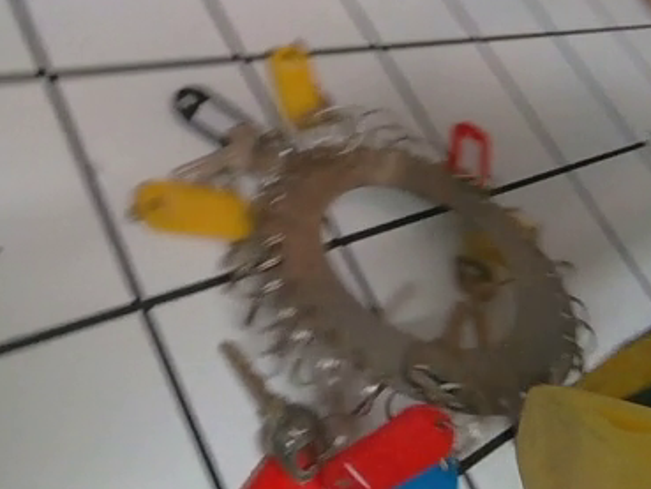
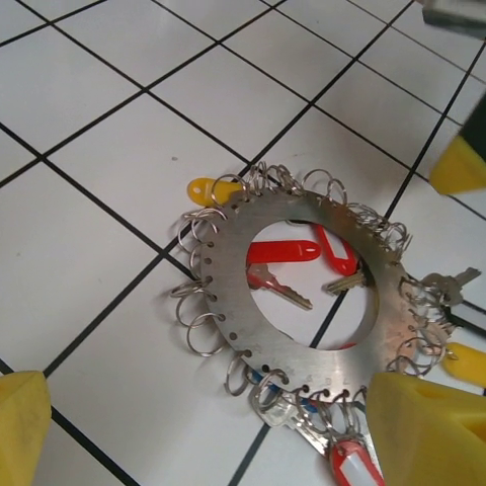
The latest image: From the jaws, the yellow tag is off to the right as seen in the photo.
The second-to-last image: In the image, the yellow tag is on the left.
